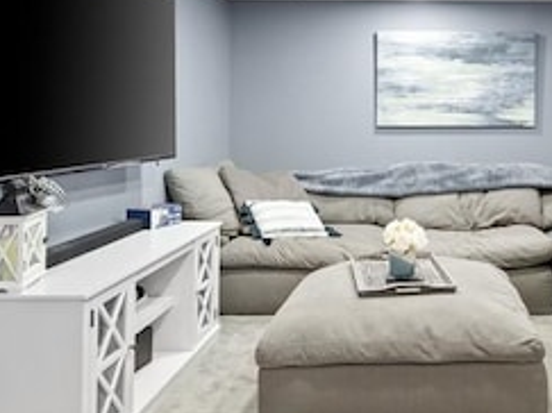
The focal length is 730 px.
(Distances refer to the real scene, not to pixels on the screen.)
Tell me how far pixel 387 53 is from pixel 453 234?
177cm

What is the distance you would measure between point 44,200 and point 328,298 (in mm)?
1189

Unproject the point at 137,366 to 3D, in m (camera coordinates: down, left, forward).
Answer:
(0.75, 0.62, 3.88)

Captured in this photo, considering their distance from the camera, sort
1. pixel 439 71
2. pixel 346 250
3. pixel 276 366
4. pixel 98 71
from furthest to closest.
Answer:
pixel 439 71
pixel 346 250
pixel 98 71
pixel 276 366

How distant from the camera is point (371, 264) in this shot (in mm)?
3878

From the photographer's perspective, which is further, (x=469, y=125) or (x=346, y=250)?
(x=469, y=125)

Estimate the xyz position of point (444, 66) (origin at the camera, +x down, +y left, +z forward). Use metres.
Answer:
(-1.17, -1.40, 5.96)

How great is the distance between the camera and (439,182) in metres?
5.66

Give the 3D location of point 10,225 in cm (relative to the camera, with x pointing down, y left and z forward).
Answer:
(5, 89, 286)

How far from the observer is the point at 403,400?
294 centimetres

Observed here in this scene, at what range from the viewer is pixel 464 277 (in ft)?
11.7

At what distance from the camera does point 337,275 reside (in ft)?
12.3

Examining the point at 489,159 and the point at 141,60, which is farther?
the point at 489,159

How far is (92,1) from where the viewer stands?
3493 mm

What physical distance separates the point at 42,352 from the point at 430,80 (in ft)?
13.3

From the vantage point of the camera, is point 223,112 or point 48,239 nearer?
point 48,239

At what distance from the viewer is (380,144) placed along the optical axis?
6.16 meters

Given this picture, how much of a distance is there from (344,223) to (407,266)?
2296 millimetres

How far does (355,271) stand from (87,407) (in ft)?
4.47

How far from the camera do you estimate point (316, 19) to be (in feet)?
20.3

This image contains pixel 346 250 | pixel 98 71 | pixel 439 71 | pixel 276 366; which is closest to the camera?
pixel 276 366

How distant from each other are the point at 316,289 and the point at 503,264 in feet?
5.52

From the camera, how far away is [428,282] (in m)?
3.37
